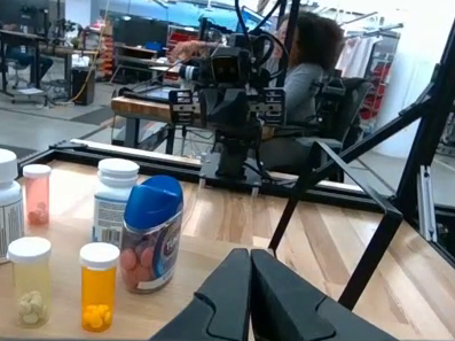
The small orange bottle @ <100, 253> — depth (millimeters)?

That's 256 millimeters.

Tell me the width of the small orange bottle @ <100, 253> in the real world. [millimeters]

22 millimeters wide.

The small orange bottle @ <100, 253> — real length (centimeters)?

I'd put the small orange bottle @ <100, 253> at 6.4 centimeters.

